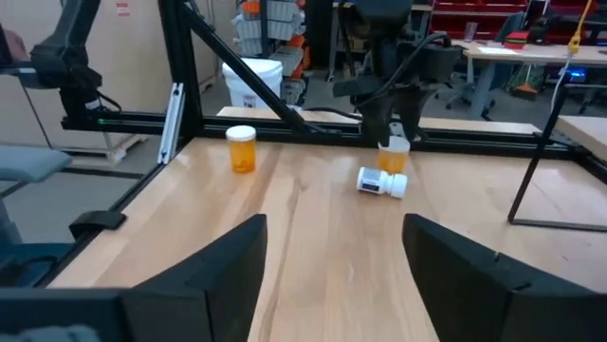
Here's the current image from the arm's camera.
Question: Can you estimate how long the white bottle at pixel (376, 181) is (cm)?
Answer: 6.7 cm

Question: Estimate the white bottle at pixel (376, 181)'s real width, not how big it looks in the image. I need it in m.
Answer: 0.034 m

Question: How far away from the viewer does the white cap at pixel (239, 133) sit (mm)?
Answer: 476 mm

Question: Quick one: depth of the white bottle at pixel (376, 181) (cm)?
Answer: 43.8 cm

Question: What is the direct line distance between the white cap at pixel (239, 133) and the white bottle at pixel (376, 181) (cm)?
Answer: 21.8 cm

